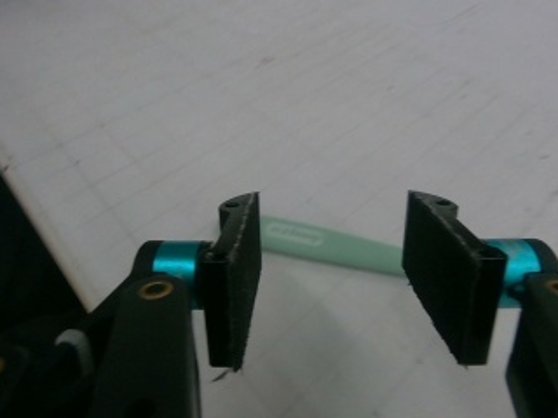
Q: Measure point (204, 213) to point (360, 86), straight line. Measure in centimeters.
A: Close to 12.9 centimeters.
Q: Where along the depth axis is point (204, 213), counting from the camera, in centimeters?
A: Maybe 17.5 centimeters.
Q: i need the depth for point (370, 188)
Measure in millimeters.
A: About 181 millimeters.
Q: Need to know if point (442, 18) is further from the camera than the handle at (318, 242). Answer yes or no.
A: Yes.
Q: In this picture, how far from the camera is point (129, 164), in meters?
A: Point (129, 164) sits about 0.195 meters away.
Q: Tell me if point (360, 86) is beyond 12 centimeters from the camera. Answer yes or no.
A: Yes.
